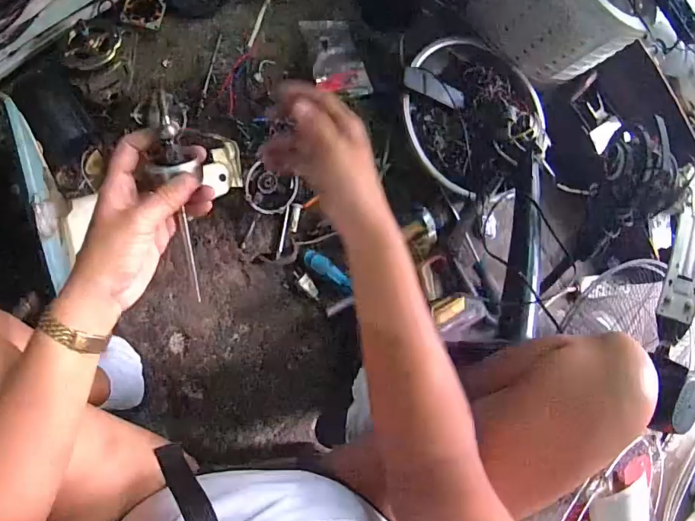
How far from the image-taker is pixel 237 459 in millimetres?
730

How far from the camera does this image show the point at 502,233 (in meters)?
0.876

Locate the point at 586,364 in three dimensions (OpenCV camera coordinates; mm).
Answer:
(232, 98, 396)

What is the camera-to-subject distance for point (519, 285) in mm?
676

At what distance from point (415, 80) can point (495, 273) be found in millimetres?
365

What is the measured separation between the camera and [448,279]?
2.764 feet

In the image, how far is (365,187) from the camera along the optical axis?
389 mm

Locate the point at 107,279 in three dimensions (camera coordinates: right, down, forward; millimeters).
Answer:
(-162, 15, 291)

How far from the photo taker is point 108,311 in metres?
0.298

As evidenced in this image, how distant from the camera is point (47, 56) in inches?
25.12

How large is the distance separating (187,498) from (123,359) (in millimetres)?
376

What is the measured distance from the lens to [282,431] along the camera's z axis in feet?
2.495

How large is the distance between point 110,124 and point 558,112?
858 mm

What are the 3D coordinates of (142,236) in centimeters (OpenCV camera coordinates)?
(-14.0, -1.6, 30.3)

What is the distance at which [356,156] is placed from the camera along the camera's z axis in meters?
0.388
